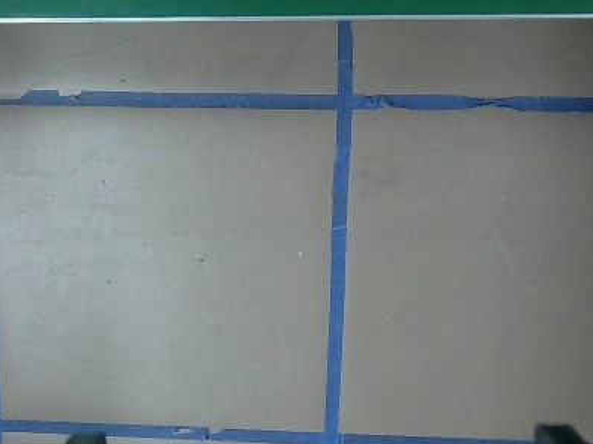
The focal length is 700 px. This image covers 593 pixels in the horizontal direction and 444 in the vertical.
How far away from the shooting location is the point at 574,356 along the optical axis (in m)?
0.49

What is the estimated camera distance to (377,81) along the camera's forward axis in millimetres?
454

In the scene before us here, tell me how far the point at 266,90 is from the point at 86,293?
0.19m

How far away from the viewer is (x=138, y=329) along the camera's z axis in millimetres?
494

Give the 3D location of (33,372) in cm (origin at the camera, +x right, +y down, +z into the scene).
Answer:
(-19.0, 10.9, 50.3)

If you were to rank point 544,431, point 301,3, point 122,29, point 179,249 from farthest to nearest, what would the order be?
1. point 179,249
2. point 122,29
3. point 301,3
4. point 544,431

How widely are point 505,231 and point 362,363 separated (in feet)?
0.44

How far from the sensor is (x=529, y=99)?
455mm

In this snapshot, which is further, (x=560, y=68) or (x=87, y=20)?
(x=560, y=68)

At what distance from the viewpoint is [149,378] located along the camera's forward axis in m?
0.50

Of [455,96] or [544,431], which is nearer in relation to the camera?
[544,431]

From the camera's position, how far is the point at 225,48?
0.45 m

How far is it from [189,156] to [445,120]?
0.559ft

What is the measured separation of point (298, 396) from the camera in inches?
19.80

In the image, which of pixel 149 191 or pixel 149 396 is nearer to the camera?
pixel 149 191

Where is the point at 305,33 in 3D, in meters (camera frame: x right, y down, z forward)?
(0.006, -0.122, 0.448)

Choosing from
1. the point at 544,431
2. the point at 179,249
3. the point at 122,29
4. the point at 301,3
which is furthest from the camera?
the point at 179,249

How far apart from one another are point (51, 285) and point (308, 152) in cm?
20.4

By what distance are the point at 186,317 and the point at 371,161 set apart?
16.8 centimetres

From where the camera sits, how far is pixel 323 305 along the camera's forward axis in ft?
1.60

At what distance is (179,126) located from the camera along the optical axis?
1.519 ft

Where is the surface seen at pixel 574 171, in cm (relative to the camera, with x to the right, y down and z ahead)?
(18.1, -3.3, 46.5)
